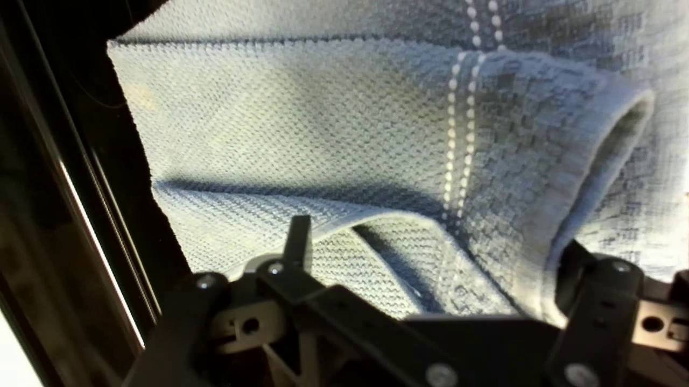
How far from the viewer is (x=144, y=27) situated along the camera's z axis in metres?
0.284

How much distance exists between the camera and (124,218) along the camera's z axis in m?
0.470

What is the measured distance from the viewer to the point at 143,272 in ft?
1.627

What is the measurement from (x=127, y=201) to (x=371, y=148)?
0.383 meters

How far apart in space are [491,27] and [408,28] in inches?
1.44

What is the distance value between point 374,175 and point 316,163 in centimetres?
3.8

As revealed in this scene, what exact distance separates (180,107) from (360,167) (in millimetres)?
153

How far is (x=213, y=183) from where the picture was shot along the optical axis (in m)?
0.286

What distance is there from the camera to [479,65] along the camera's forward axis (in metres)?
0.151

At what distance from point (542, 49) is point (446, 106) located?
4.0 centimetres

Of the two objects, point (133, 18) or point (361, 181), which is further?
point (133, 18)

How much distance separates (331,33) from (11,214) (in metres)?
0.473

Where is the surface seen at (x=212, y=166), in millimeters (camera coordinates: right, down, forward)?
(-98, -20, 282)

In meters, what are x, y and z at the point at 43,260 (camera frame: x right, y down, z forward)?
(-0.364, 0.078, 0.471)

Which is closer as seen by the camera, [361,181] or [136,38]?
[361,181]

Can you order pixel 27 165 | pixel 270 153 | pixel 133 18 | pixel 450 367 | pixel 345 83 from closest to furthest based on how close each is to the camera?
pixel 450 367 → pixel 345 83 → pixel 270 153 → pixel 133 18 → pixel 27 165

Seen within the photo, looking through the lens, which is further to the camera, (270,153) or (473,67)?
(270,153)

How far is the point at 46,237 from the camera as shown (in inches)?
18.37

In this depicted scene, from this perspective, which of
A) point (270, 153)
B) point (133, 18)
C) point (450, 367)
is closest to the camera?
point (450, 367)

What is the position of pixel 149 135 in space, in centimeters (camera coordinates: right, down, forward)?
(-15.9, -4.8, 31.2)

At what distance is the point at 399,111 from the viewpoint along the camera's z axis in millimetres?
179

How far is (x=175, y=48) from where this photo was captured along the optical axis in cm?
26.0

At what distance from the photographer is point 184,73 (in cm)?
26.2
